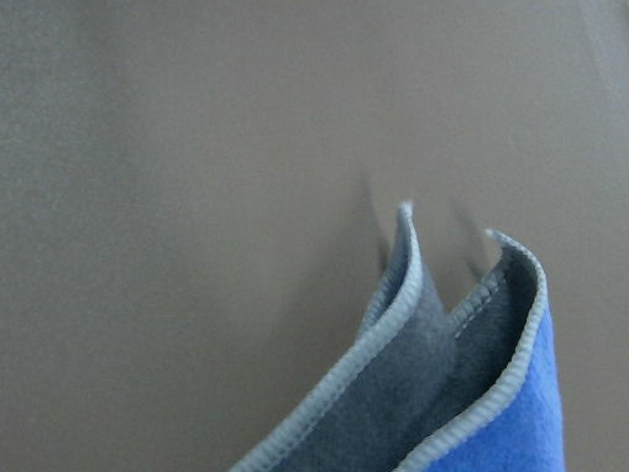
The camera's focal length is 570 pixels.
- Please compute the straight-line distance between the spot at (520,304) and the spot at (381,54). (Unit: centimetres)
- 10.2 centimetres
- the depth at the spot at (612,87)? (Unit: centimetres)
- 26.3 centimetres
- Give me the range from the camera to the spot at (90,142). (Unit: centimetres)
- 15.8 centimetres
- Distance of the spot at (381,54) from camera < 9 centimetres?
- no
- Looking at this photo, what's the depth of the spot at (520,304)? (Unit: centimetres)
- 20.4 centimetres
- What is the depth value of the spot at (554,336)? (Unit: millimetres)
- 218 millimetres
